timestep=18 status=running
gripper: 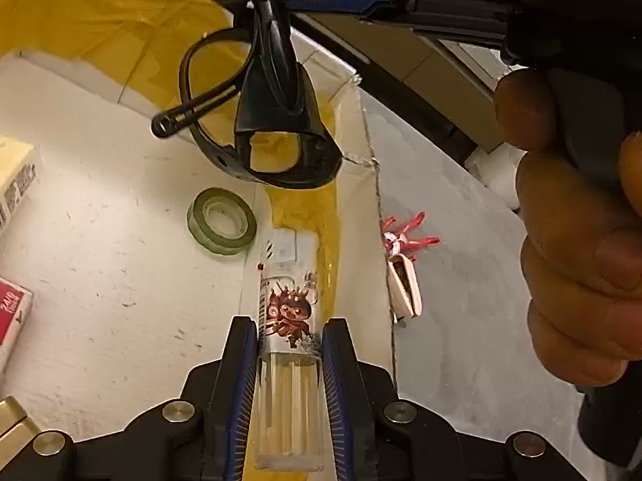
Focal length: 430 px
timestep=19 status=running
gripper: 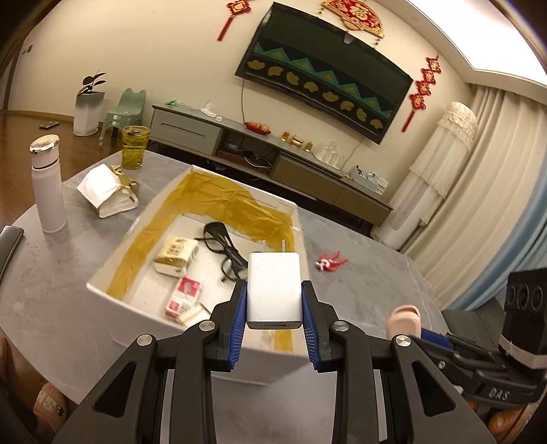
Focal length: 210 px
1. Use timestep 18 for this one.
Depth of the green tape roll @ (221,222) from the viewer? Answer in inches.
~11.3 in
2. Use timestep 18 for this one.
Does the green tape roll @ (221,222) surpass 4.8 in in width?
no
